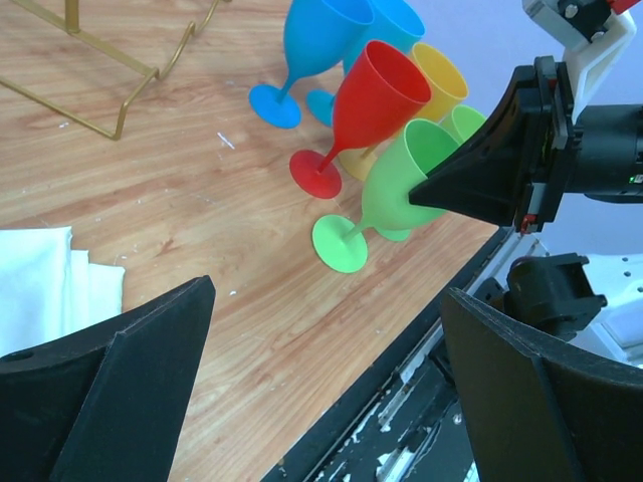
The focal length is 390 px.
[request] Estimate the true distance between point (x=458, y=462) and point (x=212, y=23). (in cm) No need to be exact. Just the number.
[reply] 62
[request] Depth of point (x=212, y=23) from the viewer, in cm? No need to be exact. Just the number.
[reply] 54
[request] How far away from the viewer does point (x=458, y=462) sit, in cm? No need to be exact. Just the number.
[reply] 39
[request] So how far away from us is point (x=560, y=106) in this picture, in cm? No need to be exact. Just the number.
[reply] 22
